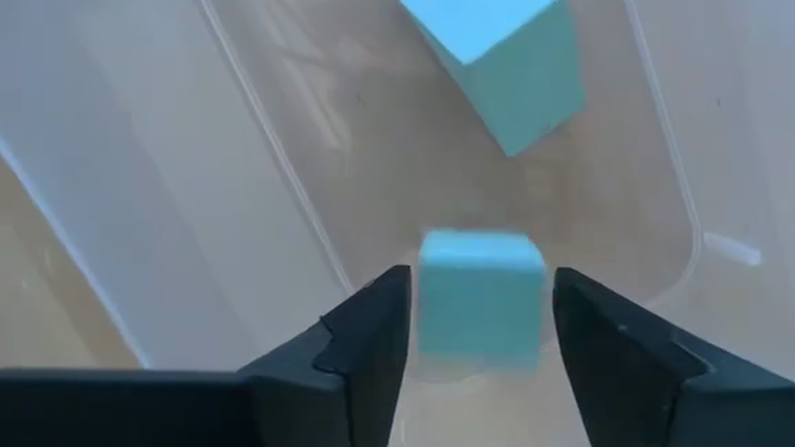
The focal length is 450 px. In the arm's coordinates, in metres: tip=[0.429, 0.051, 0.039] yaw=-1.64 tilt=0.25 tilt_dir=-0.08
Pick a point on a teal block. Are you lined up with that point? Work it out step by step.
Teal block: pixel (487, 7)
Spot straight below the gripper: (480, 274)
Gap right in the picture ≈ 0.002 m
Gap up in the picture ≈ 0.070 m
Picture right, in the arm's axes = (cos(yaw), sin(yaw)) = (cos(-1.64), sin(-1.64)) = (-0.069, -0.998)
Picture up, in the arm's axes = (-sin(yaw), cos(yaw)) = (0.998, -0.069)
Move = gap right × picture right + gap up × picture up = 0.002 × (-0.069, -0.998) + 0.070 × (0.998, -0.069) = (0.070, -0.007) m
Goal = tip + move = (0.429, 0.051) + (0.070, -0.007) = (0.499, 0.044) m
Length of the move = √(0.070² + (-0.007)²) = 0.070 m
Lined up (within 0.02 m)? 0.070 ≥ 0.02, so no
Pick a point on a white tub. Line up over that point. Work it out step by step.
White tub: pixel (237, 109)
Spot straight below the gripper: (480, 274)
Gap right in the picture ≈ -0.074 m
Gap up in the picture ≈ 0.048 m
Picture right, in the arm's axes = (cos(yaw), sin(yaw)) = (cos(-1.64), sin(-1.64)) = (-0.069, -0.998)
Picture up, in the arm's axes = (-sin(yaw), cos(yaw)) = (0.998, -0.069)
Move = gap right × picture right + gap up × picture up = -0.074 × (-0.069, -0.998) + 0.048 × (0.998, -0.069) = (0.053, 0.071) m
Goal = tip + move = (0.429, 0.051) + (0.053, 0.071) = (0.482, 0.122) m
Length of the move = √(0.053² + 0.071²) = 0.089 m
Lined up already (within 0.02 m)? 0.089 ≥ 0.02, so no
